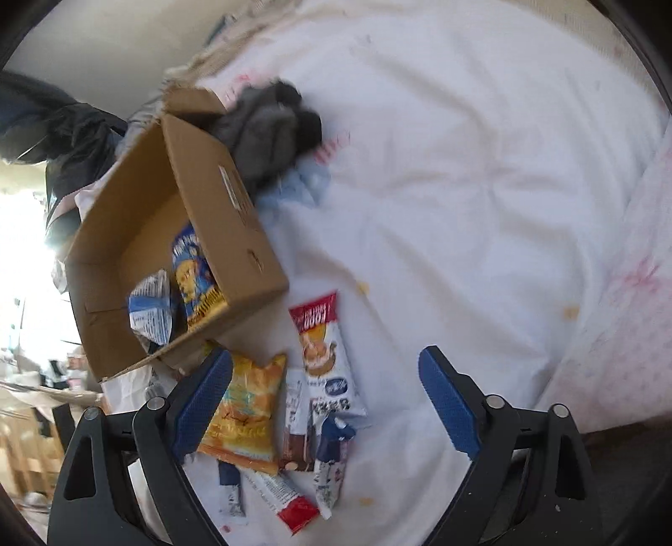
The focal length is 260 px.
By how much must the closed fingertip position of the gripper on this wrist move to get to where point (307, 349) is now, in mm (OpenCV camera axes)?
(-15, 16, 61)

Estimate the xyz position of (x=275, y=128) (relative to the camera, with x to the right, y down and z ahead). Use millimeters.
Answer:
(-53, -160, 238)

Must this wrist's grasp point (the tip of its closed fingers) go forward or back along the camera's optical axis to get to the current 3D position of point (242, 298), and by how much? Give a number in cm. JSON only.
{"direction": "forward", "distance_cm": 3.2}

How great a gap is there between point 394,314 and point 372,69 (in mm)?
290

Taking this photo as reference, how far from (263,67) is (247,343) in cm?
48.3

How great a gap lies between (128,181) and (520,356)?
37.1 centimetres

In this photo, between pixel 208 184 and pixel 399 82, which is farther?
pixel 399 82

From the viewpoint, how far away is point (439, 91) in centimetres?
18.6

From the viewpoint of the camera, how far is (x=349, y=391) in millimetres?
169

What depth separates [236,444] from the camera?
16.7cm

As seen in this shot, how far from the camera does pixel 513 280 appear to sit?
0.139m

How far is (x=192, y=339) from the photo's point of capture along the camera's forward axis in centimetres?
17.7

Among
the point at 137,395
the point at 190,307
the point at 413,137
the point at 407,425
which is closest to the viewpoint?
the point at 407,425

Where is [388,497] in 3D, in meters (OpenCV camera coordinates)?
(0.046, 0.161, 0.136)

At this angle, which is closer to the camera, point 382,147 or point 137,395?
point 382,147

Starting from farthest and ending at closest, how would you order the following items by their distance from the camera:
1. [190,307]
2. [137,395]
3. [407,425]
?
[137,395], [190,307], [407,425]

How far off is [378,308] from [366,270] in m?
0.030

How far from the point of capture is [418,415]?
0.501 ft

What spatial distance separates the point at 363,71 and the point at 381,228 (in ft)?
0.739

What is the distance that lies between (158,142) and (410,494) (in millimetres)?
362

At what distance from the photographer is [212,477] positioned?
206mm

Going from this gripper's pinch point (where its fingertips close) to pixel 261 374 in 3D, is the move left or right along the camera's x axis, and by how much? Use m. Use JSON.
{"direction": "left", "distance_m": 0.053}

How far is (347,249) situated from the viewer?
0.678 feet

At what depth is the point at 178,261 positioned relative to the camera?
24.7 cm

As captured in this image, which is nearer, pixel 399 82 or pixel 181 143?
pixel 181 143

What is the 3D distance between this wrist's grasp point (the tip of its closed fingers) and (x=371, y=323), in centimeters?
6.7

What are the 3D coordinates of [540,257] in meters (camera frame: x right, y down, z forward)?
(0.142, -0.015, 0.127)
